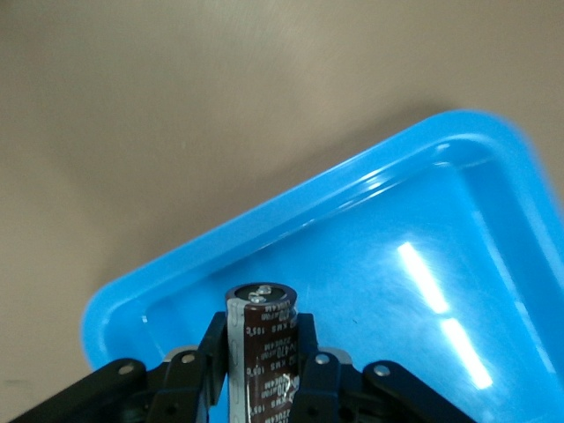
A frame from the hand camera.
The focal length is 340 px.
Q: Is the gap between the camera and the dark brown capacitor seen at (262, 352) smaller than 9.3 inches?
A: yep
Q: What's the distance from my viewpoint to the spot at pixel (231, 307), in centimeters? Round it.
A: roughly 14 centimeters
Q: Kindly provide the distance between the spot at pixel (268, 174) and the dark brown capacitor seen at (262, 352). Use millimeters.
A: roughly 108 millimeters
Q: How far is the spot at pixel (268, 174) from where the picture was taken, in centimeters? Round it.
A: roughly 21 centimeters
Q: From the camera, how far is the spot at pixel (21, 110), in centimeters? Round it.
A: roughly 22 centimeters
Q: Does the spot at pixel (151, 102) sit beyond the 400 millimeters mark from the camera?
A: nope
